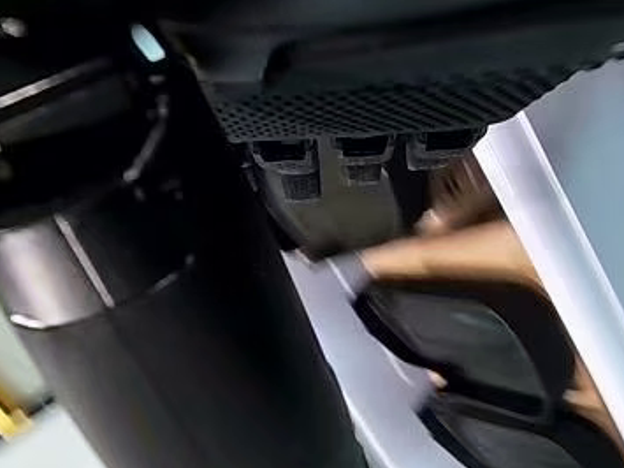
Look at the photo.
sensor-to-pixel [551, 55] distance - 2.9 in
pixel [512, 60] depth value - 3.0 in
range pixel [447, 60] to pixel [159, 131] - 1.6 in
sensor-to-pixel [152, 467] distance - 2.9 in
